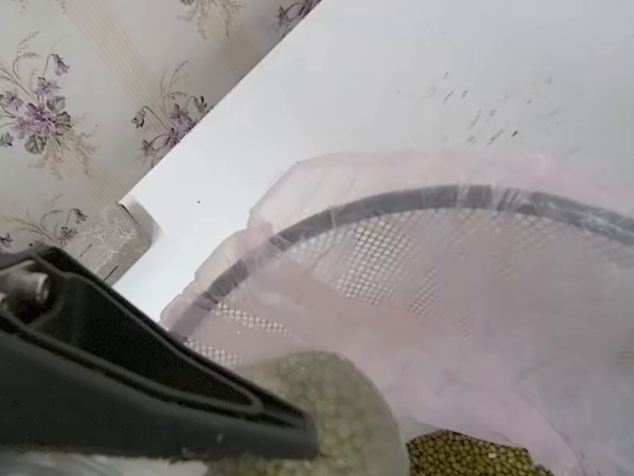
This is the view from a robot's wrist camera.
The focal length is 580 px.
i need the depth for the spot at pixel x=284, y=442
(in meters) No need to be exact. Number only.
0.11
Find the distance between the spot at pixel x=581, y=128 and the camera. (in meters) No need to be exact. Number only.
0.54
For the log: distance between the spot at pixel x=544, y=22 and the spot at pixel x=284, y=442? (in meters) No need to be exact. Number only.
0.57
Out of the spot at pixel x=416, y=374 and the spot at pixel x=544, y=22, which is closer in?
spot at pixel x=416, y=374
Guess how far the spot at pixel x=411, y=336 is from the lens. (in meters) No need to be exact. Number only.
0.28
